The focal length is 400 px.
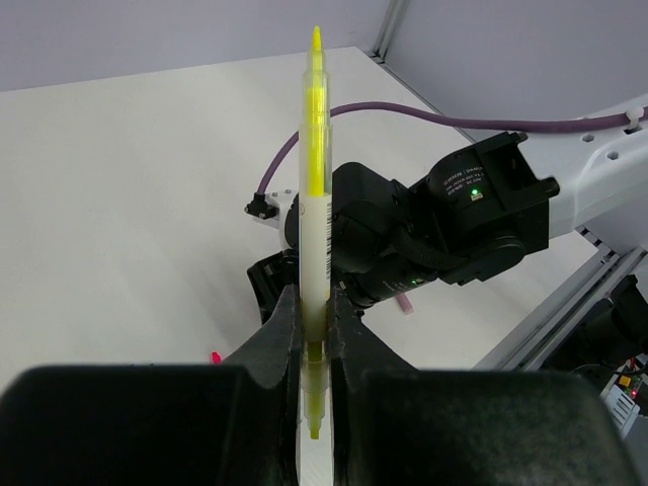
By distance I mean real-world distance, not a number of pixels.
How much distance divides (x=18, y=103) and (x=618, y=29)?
946 millimetres

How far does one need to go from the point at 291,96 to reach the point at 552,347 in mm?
608

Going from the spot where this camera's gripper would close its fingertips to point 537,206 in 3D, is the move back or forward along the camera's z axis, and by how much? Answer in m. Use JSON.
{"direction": "forward", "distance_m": 0.084}

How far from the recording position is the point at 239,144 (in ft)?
2.08

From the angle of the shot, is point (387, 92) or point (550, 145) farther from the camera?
point (387, 92)

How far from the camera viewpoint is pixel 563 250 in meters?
0.68

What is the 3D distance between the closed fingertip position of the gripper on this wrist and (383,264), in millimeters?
147

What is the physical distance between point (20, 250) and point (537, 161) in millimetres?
511

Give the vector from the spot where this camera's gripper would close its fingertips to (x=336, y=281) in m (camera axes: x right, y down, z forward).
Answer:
(0.011, 0.009, 0.175)

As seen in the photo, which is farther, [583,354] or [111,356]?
[583,354]

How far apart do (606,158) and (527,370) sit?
36.3 cm

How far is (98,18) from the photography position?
578mm

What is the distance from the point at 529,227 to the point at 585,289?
508 mm

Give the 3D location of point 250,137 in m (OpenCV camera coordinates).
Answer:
(-0.124, -0.181, 0.650)

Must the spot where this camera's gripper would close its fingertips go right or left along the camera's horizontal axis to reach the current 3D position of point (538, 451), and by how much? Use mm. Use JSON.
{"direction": "right", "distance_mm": 18}

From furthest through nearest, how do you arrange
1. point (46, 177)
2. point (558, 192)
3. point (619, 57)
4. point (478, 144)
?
point (619, 57)
point (46, 177)
point (478, 144)
point (558, 192)

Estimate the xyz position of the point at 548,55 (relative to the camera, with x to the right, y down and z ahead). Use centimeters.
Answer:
(42.2, -36.3, 73.9)

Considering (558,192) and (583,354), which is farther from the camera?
(583,354)

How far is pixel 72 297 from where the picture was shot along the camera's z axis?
0.42 m

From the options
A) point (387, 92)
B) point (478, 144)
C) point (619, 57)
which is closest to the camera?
point (478, 144)

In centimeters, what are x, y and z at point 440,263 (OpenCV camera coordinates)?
(7.6, 1.1, 25.9)

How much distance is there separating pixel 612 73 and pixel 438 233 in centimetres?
64.9

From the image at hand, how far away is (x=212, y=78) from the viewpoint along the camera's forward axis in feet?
2.36

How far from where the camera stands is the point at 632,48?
0.65 meters

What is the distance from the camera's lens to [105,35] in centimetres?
60.0

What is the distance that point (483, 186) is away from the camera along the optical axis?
25.1 centimetres

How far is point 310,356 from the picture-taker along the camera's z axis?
0.13 m
